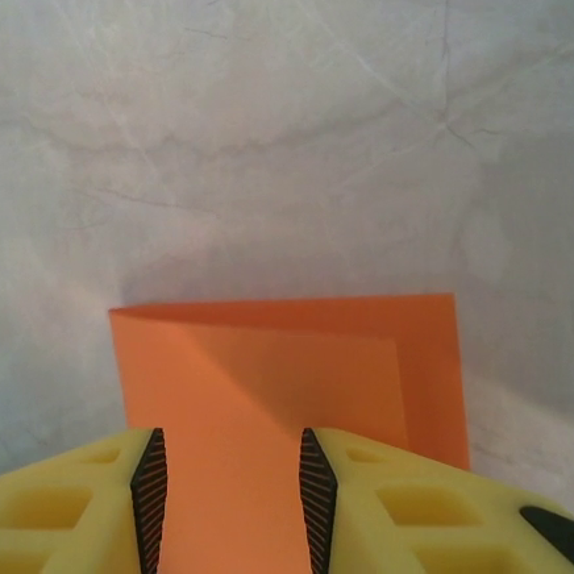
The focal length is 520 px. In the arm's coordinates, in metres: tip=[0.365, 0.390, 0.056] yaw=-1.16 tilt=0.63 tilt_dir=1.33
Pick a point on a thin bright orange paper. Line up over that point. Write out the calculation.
Thin bright orange paper: at (232, 375)
Going straight down, the gripper lands at: (305, 395)
Offset right in the image ≈ -0.021 m
Offset up in the image ≈ 0.002 m
Image right, in the arm's axes = (cos(yaw), sin(yaw)) = (cos(-1.16), sin(-1.16)) = (0.399, -0.917)
Image up, in the arm's axes = (-sin(yaw), cos(yaw)) = (0.917, 0.399)
Move = offset right · image right + offset up · image up = -0.021 · (0.399, -0.917) + 0.002 · (0.917, 0.399) = (-0.007, 0.020) m
Goal = tip + move = (0.365, 0.390) + (-0.007, 0.020) = (0.358, 0.410) m
Distance to move = √((-0.007)² + 0.020²) = 0.021 m
Lined up before moving (within 0.02 m)? 0.021 ≥ 0.02, so no
